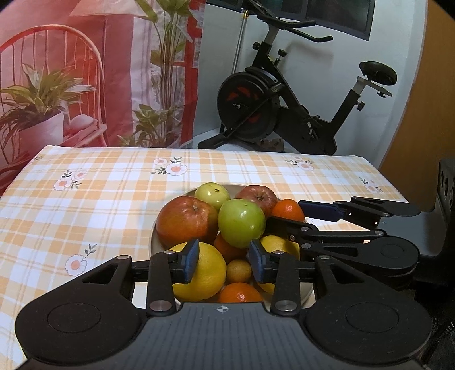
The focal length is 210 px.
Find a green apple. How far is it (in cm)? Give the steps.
Position in the image: (241, 219)
Edge pixels: (222, 236), (258, 206)
Span in the image = √((258 − 222)² + (236 − 206)²) = 47 px
Real span ≈ 4.5 cm
Distance = focal length × real span / span in the image = 210 × 4.5 / 47 = 20.1 cm
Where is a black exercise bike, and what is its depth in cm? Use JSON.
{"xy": [250, 109], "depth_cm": 126.6}
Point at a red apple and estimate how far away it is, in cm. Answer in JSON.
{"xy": [185, 219], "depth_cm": 20.8}
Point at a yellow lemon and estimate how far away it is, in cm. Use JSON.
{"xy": [209, 276], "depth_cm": 17.4}
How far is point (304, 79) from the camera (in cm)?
121.2
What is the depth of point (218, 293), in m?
0.188
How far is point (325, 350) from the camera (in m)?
0.039
